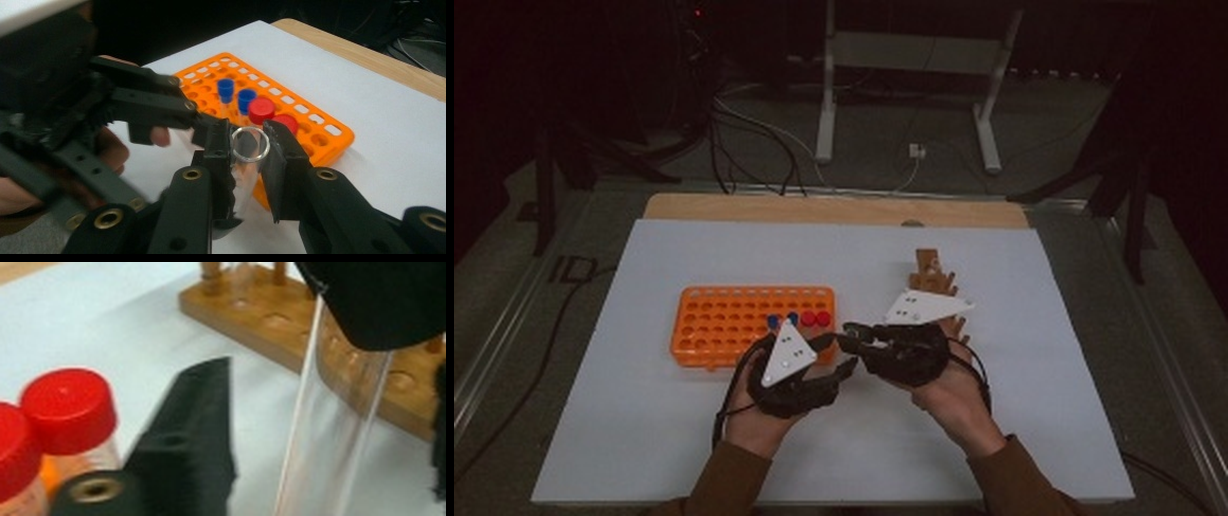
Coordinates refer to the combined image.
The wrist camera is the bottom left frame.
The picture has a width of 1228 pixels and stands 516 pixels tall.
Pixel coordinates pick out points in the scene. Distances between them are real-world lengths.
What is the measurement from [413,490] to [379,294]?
19.8 centimetres

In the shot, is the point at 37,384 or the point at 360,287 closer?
the point at 360,287

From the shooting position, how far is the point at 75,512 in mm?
69

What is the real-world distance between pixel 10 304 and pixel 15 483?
31.2cm

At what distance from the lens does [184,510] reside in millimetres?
80

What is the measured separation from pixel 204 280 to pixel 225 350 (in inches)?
2.10

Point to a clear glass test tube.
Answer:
(324,444)

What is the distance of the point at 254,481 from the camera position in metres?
0.26

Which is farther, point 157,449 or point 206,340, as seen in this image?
point 206,340

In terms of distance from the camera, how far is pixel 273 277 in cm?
36.3

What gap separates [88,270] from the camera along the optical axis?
42.6cm

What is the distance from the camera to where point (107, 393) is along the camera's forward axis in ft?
0.42

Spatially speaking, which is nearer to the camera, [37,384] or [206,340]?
[37,384]

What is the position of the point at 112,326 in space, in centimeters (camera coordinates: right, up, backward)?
(-7.3, 4.2, -36.5)

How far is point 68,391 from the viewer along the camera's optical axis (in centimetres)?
12.8

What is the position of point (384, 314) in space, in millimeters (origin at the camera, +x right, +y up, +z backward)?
(22, 10, -70)

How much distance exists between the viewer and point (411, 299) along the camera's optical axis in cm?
6.7

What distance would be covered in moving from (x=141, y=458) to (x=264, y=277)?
311 millimetres
